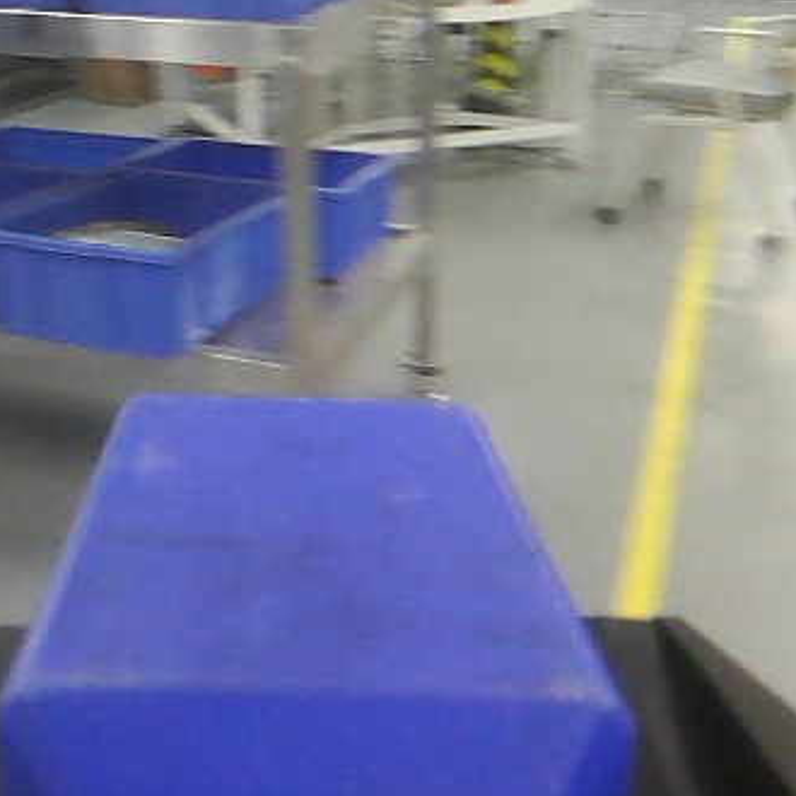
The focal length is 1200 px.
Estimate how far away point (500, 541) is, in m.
0.097
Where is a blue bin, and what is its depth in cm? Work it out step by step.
Pixel: (317, 732)
Opposite edges: (1, 697), (621, 697)
Apparent size = 621 − 1 = 620 px
True size ≈ 4.0 cm
Depth = focal length × true size / apparent size = 1200 × 4.0 / 620 = 7.7 cm
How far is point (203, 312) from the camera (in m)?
1.670
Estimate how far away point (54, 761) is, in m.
0.076
